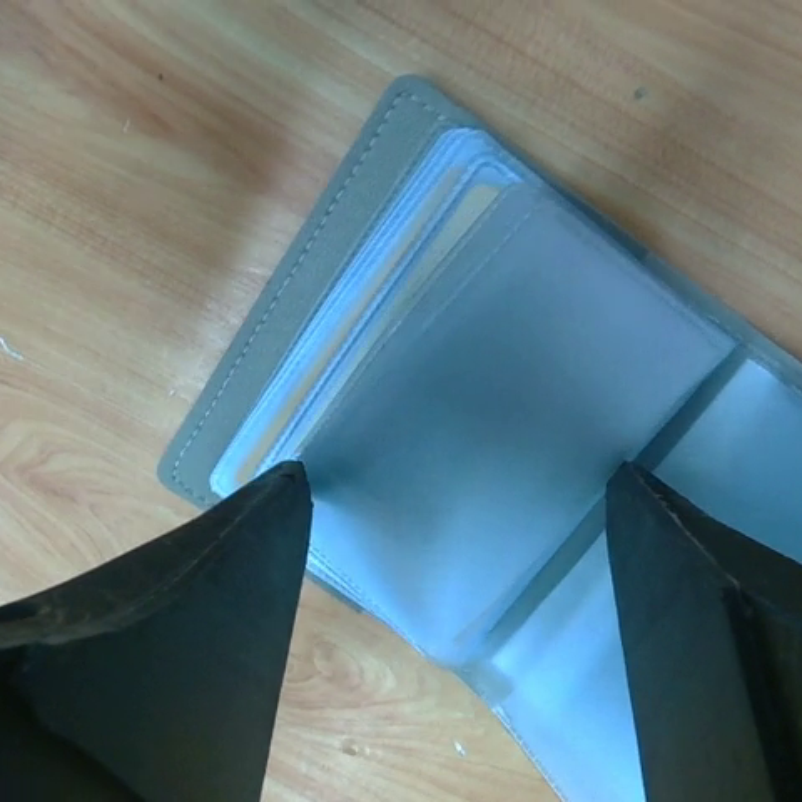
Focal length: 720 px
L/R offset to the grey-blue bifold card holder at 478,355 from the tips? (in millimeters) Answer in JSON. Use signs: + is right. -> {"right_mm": 11}
